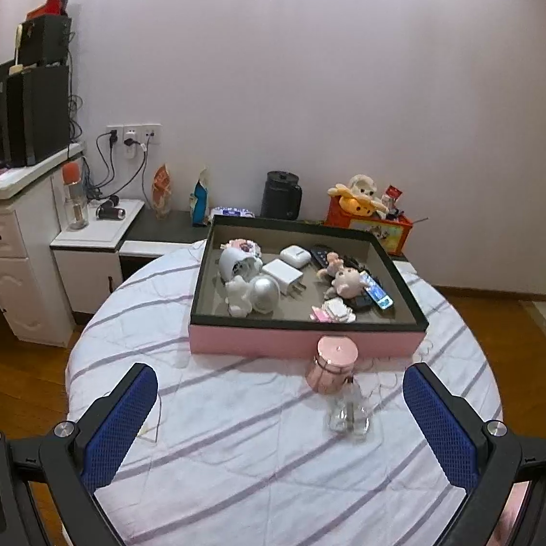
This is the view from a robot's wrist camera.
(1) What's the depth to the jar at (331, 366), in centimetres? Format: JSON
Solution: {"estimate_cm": 28.2}
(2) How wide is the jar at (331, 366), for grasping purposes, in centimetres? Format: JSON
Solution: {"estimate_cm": 4.2}
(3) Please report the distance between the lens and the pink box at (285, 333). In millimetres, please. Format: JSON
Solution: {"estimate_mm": 312}
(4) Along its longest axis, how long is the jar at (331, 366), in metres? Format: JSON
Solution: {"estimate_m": 0.066}
